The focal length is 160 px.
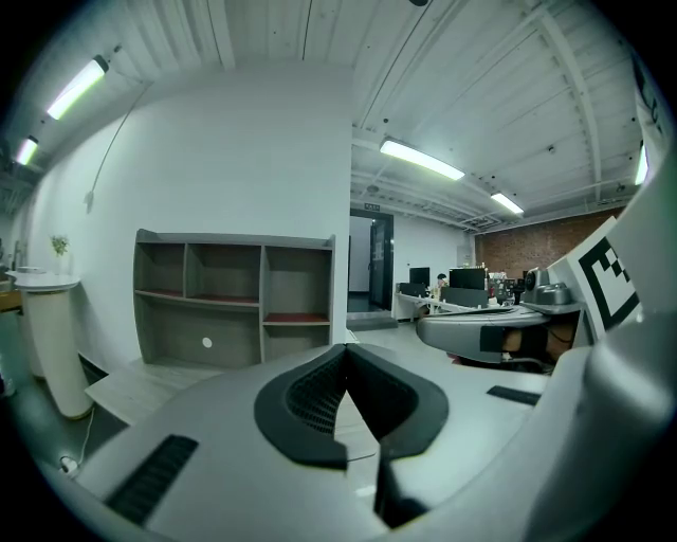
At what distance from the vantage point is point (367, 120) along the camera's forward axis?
1.370 metres

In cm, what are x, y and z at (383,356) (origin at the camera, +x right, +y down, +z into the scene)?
(2.7, 5.3, 8.6)

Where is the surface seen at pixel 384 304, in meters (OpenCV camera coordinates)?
(1.122, 0.878, 3.716)

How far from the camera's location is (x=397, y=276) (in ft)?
12.042

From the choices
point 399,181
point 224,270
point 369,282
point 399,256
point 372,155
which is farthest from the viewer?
point 369,282

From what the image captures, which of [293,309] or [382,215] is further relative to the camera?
[382,215]

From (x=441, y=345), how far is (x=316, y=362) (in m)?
0.114

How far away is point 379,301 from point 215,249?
12.448 feet

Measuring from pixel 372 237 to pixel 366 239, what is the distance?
184mm

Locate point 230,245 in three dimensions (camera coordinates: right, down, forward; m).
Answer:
(-0.385, -0.082, 0.504)

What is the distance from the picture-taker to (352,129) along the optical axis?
1483 millimetres

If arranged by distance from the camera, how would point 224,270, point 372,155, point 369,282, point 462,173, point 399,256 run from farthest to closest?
point 369,282 > point 399,256 > point 372,155 > point 462,173 > point 224,270

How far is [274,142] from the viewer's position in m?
0.631

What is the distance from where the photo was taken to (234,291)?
0.596m

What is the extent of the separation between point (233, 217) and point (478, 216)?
15.521 ft

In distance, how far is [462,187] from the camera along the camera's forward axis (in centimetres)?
233.5

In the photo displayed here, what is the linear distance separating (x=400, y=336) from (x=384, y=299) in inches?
43.17

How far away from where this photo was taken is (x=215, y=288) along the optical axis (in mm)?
575

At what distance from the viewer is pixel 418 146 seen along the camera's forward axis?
1654 mm

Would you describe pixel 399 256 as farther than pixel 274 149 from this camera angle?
Yes

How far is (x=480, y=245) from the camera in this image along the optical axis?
3.925 m

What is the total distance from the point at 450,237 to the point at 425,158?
11.563 feet

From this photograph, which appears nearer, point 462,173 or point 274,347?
point 274,347
